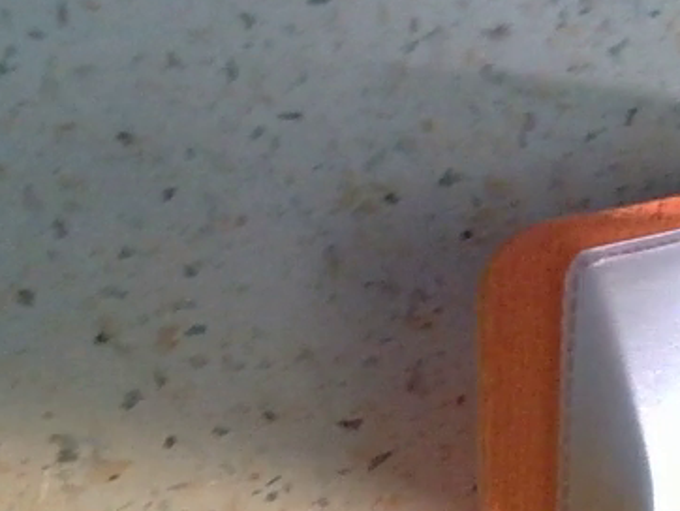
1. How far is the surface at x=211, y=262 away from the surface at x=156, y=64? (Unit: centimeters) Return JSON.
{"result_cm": 2.6}
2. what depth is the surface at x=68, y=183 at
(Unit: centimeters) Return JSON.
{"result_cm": 8.8}
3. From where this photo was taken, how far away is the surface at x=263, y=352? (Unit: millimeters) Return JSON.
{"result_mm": 99}
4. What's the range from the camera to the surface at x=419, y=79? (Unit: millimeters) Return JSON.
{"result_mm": 101}
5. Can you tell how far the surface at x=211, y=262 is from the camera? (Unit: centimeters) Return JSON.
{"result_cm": 9.5}
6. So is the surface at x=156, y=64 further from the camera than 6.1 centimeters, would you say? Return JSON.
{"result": true}
